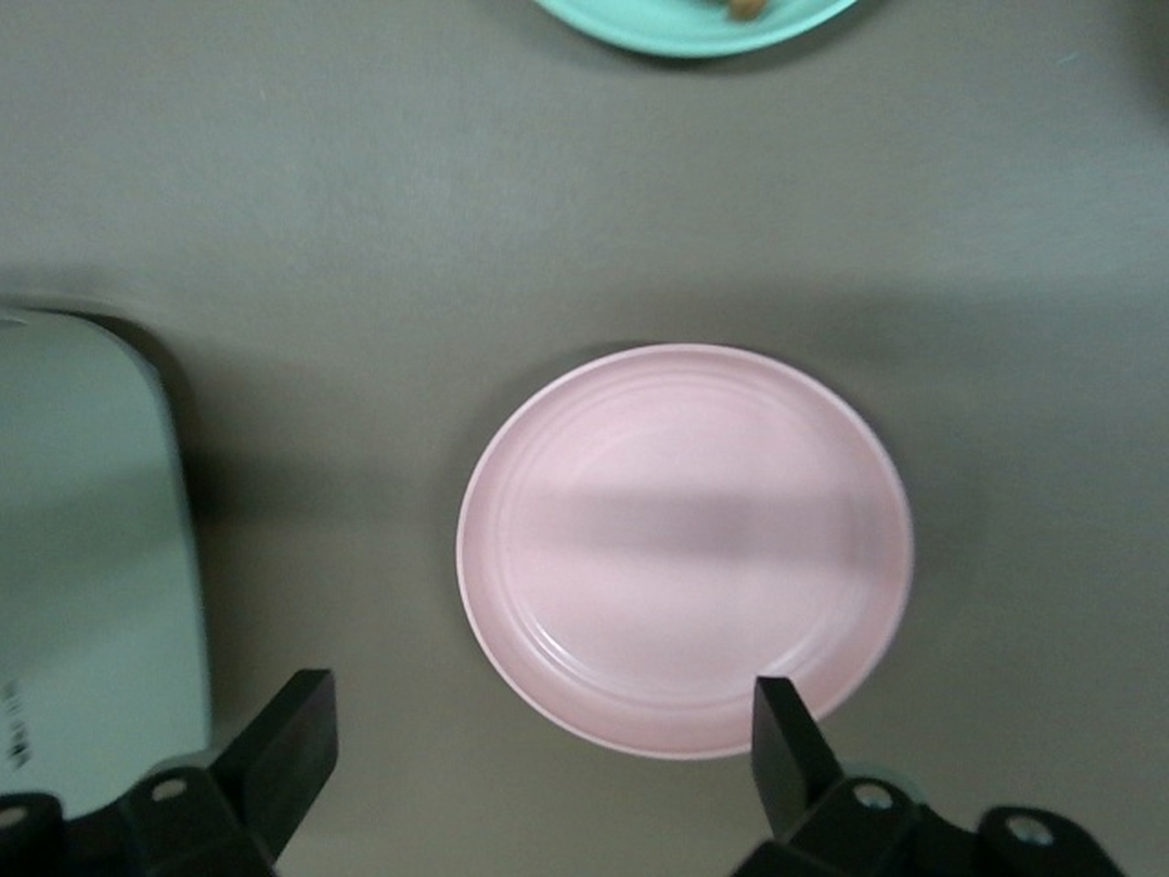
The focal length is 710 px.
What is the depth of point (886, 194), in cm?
28.8
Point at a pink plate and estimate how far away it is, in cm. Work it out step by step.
Pixel: (684, 521)
Opposite edges: (479, 640), (886, 459)
Span in pixels = √((886 - 479)² + (640 - 459)²) = 445 px
Actual span ≈ 20.1 cm
Depth = focal length × actual span / span in pixels = 710 × 20.1 / 445 = 32.1 cm
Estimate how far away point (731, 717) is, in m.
0.344
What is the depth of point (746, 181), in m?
0.290
